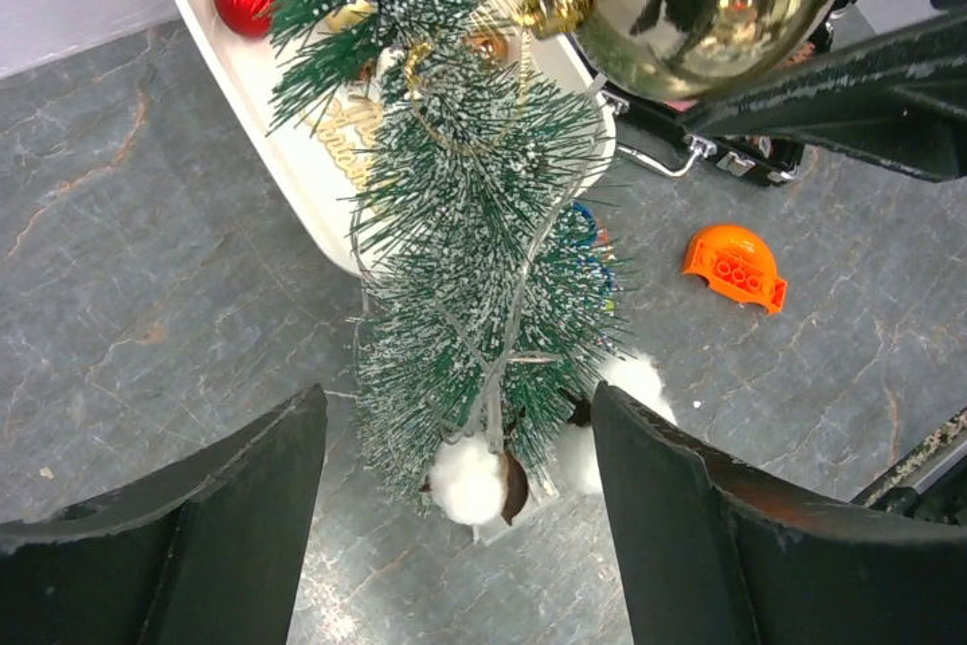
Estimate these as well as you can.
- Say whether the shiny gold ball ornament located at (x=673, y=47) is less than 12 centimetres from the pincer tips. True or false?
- True
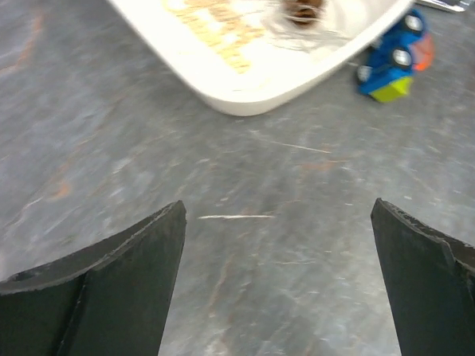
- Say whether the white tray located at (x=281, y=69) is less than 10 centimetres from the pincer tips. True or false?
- False
